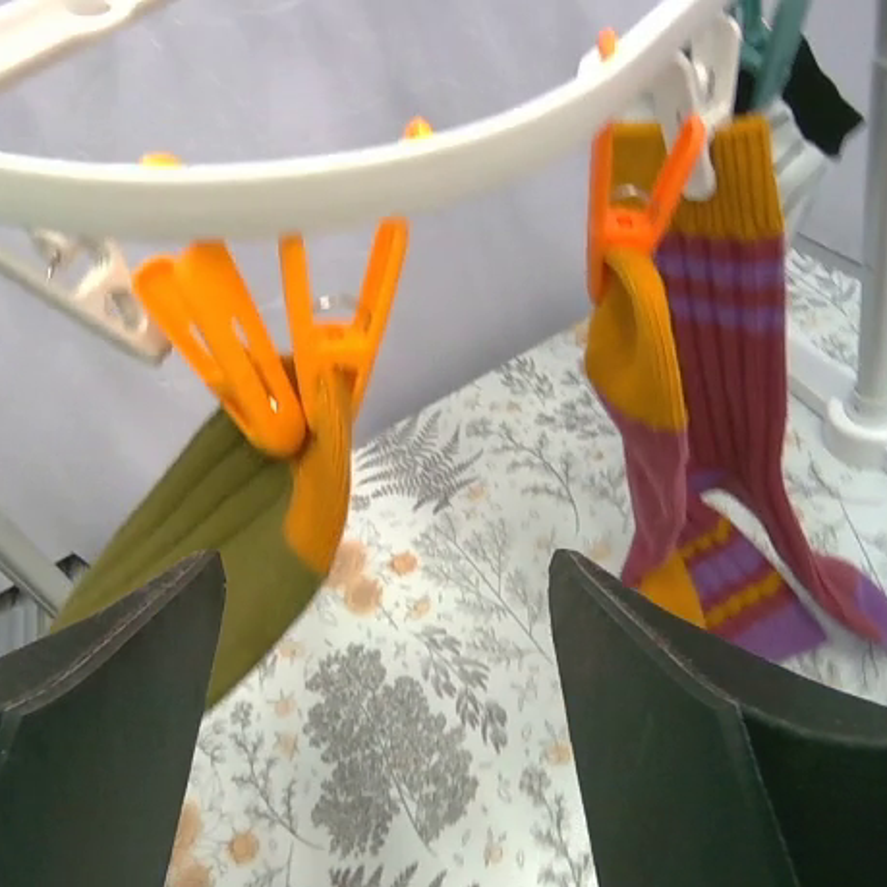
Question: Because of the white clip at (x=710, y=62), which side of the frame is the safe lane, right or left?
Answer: left

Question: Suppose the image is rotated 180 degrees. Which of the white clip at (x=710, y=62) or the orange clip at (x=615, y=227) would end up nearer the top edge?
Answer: the orange clip

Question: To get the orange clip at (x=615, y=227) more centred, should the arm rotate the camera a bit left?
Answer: no

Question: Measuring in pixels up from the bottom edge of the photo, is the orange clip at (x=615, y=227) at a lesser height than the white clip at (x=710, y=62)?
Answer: yes

